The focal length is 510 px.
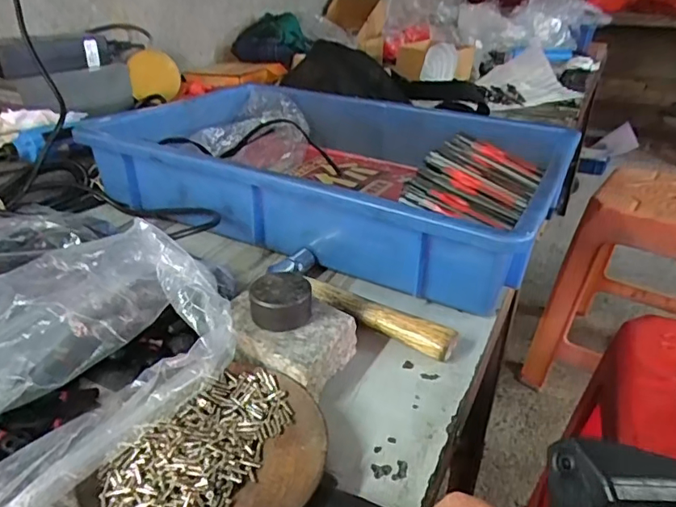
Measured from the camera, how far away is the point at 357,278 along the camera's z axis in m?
0.420

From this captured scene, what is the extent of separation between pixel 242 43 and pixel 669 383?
83.6 centimetres

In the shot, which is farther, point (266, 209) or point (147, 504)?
point (266, 209)

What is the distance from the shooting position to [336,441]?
277mm

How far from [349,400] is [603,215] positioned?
0.930 meters

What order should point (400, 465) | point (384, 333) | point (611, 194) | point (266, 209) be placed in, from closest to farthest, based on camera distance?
point (400, 465), point (384, 333), point (266, 209), point (611, 194)

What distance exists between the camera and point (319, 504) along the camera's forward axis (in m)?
0.232

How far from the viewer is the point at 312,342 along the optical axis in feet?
0.997

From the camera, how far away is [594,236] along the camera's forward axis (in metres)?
1.065

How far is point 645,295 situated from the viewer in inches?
54.42

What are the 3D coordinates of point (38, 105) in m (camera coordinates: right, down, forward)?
(-0.323, -0.160, 0.555)

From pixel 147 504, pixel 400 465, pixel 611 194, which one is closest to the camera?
pixel 147 504

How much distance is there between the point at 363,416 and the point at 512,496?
831 millimetres

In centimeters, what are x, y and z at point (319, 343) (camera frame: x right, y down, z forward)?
(-1.1, 5.3, 30.4)

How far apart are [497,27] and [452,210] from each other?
1146 millimetres

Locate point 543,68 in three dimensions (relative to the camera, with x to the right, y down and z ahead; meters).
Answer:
(0.456, -0.412, 1.143)

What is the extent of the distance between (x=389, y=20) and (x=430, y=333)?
1.197 m

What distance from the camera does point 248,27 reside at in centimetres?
101.0

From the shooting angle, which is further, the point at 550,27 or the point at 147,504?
the point at 550,27

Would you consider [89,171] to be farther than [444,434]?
Yes

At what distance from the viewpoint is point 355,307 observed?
0.362 metres

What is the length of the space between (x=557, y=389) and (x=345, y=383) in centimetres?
108.7

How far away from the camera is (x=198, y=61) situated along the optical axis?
2.993 ft
